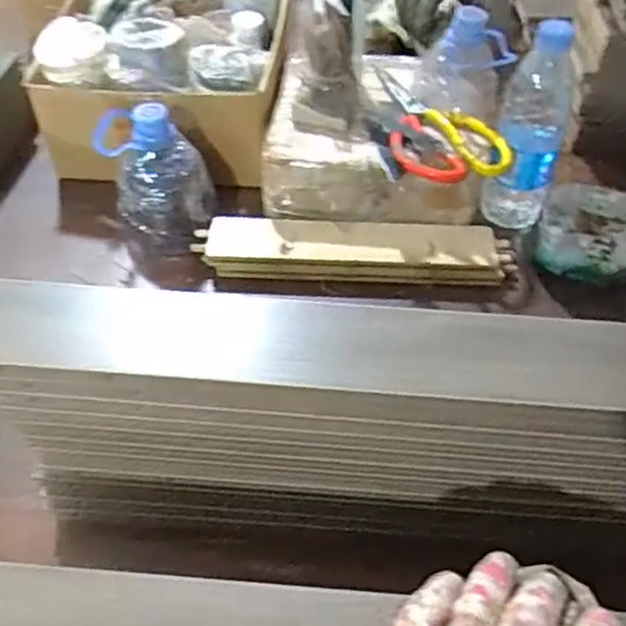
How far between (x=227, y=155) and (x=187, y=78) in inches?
3.41

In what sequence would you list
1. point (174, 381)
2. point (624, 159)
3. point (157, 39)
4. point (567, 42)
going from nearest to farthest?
point (174, 381), point (567, 42), point (157, 39), point (624, 159)

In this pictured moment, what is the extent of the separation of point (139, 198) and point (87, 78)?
0.13 meters

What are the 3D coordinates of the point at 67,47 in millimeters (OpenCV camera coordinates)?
(-246, -266, 667)

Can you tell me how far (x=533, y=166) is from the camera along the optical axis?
672 mm

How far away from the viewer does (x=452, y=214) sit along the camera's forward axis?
0.68 metres

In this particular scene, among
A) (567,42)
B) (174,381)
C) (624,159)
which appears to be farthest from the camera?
(624,159)

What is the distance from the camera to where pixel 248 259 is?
2.178 ft

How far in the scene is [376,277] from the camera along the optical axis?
2.205ft

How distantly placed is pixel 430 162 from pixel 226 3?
0.40 m

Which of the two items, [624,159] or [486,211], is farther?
[624,159]

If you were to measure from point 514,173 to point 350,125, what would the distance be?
0.572 feet

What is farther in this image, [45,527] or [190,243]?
[190,243]

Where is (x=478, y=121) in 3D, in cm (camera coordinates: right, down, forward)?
(16.3, -18.9, 65.8)

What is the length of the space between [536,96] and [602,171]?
0.38m

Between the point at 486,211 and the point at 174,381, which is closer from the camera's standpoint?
the point at 174,381

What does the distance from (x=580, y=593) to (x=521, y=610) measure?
5.1cm

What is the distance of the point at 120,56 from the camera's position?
653 millimetres

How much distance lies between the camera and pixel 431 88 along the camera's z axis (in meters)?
0.71

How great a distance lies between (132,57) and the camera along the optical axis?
65.7 cm

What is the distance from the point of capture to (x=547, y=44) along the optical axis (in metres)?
0.61

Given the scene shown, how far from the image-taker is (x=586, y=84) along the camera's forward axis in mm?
754

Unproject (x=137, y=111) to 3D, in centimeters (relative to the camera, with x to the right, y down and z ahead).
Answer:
(-16.3, -18.7, 61.8)
